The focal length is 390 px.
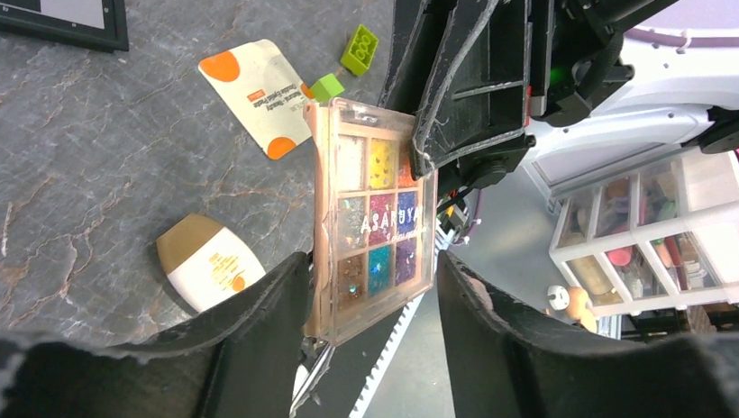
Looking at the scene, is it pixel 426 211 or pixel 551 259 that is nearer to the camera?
pixel 426 211

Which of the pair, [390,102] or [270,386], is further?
[390,102]

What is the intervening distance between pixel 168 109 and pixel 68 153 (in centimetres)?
8.3

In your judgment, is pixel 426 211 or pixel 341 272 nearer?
pixel 341 272

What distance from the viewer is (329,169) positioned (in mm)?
109

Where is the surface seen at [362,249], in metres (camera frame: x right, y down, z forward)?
(-0.002, 0.013, 0.128)

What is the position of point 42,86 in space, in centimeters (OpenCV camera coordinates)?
(-23.2, -8.7, 27.9)

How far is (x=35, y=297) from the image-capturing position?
0.241 m

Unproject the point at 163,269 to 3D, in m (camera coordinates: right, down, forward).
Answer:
(-0.152, 0.045, 0.289)

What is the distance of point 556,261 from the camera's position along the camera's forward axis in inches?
26.50

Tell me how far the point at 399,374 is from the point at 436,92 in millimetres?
326

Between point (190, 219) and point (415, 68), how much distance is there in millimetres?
216

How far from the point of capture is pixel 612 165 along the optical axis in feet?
2.282

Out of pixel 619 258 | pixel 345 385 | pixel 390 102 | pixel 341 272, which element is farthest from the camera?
pixel 619 258

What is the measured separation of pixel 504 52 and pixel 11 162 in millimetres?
307

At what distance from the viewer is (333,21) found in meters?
0.506

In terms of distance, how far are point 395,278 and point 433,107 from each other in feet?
0.212

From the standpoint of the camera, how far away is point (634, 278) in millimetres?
618

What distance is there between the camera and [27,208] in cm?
25.2

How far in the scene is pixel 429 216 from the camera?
161mm

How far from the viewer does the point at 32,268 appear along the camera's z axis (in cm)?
24.4

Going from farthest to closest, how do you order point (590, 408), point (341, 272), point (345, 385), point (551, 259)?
point (551, 259) > point (345, 385) > point (341, 272) > point (590, 408)

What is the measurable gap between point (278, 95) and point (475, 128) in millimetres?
281
